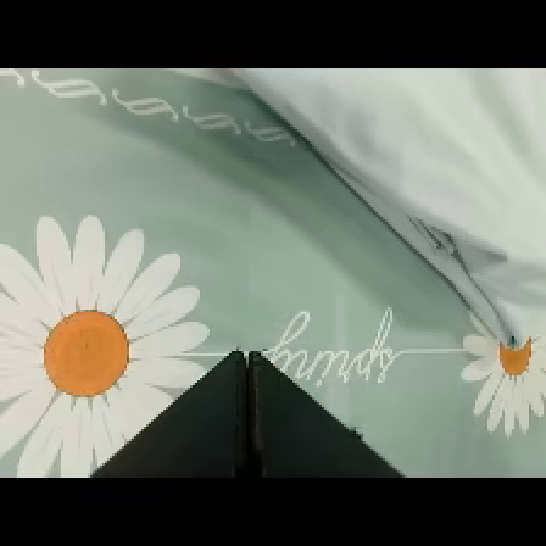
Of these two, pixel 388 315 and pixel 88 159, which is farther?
pixel 388 315

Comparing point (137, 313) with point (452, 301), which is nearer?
point (137, 313)

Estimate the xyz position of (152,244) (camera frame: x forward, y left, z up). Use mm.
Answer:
(274, 48, 18)

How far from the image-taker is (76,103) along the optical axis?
255mm

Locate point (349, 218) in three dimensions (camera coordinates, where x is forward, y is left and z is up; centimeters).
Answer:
(33.9, -5.5, 3.7)

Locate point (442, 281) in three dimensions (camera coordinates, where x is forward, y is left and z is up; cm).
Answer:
(38.2, -12.3, 0.1)

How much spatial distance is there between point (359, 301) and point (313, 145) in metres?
0.094

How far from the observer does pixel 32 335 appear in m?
0.246

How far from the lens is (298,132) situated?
31.8cm

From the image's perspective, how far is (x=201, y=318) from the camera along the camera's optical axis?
28.8 centimetres

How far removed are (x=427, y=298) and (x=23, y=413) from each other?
0.817 feet

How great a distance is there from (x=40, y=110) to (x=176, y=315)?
0.109m

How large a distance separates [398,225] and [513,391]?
16.4 centimetres

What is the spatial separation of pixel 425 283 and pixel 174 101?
0.195 meters

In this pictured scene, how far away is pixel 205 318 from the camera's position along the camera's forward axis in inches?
11.42

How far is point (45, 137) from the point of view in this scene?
248 millimetres

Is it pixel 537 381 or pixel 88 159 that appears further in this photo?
pixel 537 381

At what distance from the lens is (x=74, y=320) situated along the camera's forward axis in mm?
255

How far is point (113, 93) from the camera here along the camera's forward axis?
0.263 meters

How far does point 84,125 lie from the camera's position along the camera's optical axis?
0.842ft

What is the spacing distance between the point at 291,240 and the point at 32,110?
142mm
